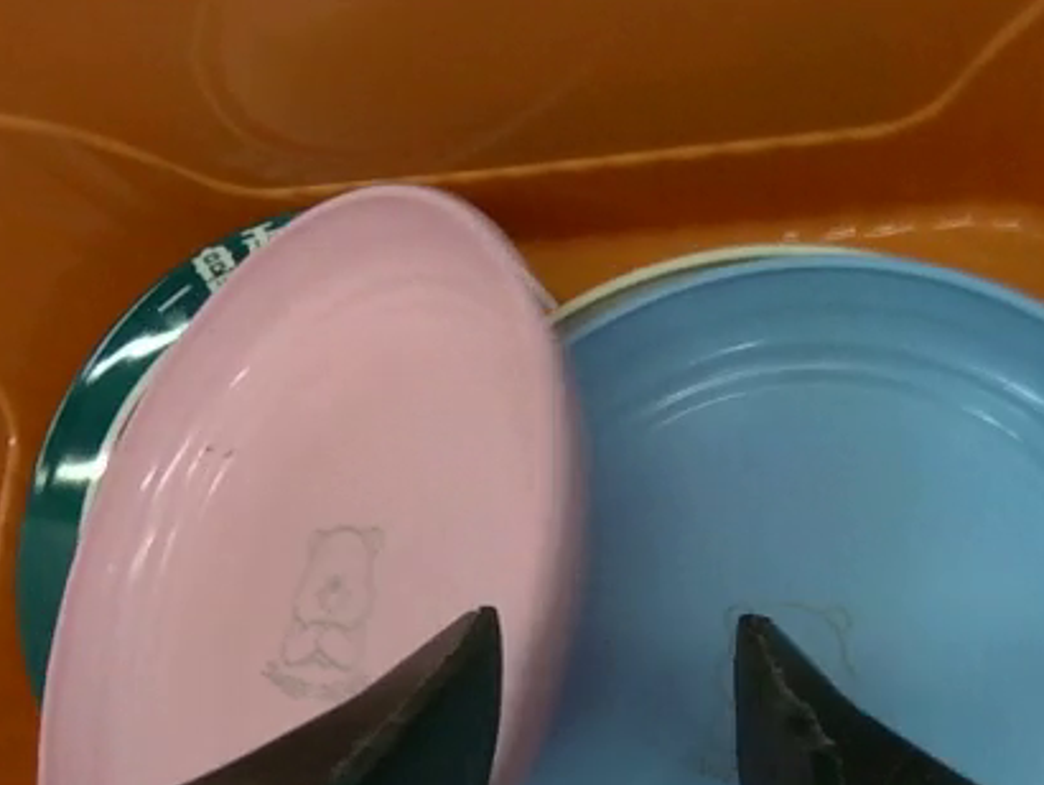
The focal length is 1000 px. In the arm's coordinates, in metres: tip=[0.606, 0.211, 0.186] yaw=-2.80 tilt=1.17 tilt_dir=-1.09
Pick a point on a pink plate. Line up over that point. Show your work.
Pink plate: pixel (342, 467)
Spot straight below the gripper: (743, 692)
Error right in the image ≈ -0.079 m
Error up in the image ≈ 0.046 m
Image right, in the arm's axes = (cos(yaw), sin(yaw)) = (cos(-2.80), sin(-2.80)) = (-0.942, -0.335)
Image up, in the arm's axes = (-sin(yaw), cos(yaw)) = (0.335, -0.942)
Move = error right × image right + error up × image up = -0.079 × (-0.942, -0.335) + 0.046 × (0.335, -0.942) = (0.090, -0.017) m
New position = tip + move = (0.606, 0.211) + (0.090, -0.017) = (0.696, 0.194) m
Length of the move = √(0.090² + (-0.017)²) = 0.092 m
Lined up already (within 0.02 m)? 0.092 ≥ 0.02, so no
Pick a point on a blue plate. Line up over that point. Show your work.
Blue plate: pixel (879, 454)
Spot straight below the gripper: (743, 692)
Error right in the image ≈ 0.034 m
Error up in the image ≈ 0.054 m
Image right, in the arm's axes = (cos(yaw), sin(yaw)) = (cos(-2.80), sin(-2.80)) = (-0.942, -0.335)
Image up, in the arm's axes = (-sin(yaw), cos(yaw)) = (0.335, -0.942)
Move = error right × image right + error up × image up = 0.034 × (-0.942, -0.335) + 0.054 × (0.335, -0.942) = (-0.014, -0.062) m
New position = tip + move = (0.606, 0.211) + (-0.014, -0.062) = (0.592, 0.149) m
Length of the move = √((-0.014)² + (-0.062)²) = 0.064 m
Lined up already (within 0.02 m)? 0.064 ≥ 0.02, so no
